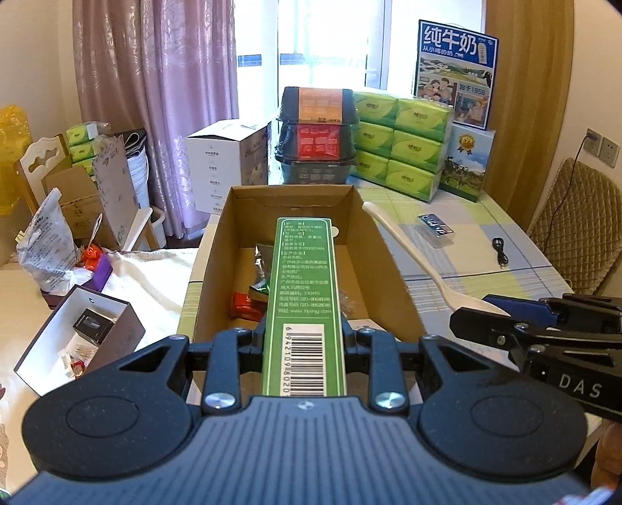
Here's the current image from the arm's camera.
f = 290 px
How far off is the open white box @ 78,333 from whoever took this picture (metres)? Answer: Looks like 0.612 metres.
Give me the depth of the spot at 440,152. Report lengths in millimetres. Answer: Approximately 618 millimetres.
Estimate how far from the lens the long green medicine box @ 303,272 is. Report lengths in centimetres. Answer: Estimated at 12.7 centimetres.
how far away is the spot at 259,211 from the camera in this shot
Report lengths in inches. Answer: That's 19.4 inches.
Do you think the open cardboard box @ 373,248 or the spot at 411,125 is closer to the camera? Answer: The open cardboard box @ 373,248 is closer.
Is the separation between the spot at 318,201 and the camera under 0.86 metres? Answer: yes
